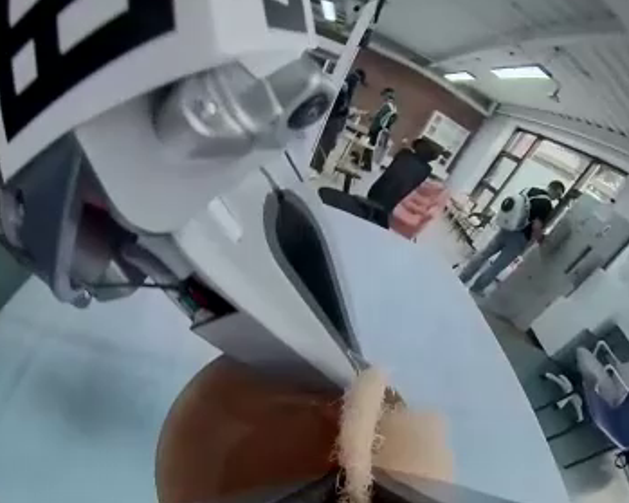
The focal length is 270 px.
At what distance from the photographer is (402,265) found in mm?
521

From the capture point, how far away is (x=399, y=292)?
1.412ft

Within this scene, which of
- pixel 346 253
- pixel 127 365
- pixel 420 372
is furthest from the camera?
pixel 346 253

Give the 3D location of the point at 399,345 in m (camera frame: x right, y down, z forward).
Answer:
(0.109, 0.118, 0.322)

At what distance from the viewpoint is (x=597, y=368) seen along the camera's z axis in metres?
1.26

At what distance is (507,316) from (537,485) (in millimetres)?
3300

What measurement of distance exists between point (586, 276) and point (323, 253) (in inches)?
129.58

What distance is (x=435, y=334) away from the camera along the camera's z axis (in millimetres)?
368

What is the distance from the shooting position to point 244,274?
0.303 ft

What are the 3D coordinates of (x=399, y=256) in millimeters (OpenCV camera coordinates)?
(173, 6, 549)

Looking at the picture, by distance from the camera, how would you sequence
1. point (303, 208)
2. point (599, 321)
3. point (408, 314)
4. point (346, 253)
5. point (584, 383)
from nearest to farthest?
point (303, 208), point (408, 314), point (346, 253), point (584, 383), point (599, 321)

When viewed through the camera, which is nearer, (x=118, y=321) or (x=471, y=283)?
(x=118, y=321)

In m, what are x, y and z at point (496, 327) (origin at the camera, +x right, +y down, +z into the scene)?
(1.843, 0.679, 2.300)

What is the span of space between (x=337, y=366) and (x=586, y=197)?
3844 millimetres

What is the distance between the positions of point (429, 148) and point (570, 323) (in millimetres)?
2158

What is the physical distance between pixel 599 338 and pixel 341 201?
276.8cm

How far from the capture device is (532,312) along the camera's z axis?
8.039ft

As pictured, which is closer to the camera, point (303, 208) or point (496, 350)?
point (303, 208)

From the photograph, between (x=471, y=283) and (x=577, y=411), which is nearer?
(x=577, y=411)

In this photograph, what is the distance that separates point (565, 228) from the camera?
2.45m

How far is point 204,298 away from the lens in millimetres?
96

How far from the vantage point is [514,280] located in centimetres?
289.1

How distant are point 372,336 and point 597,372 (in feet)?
7.51
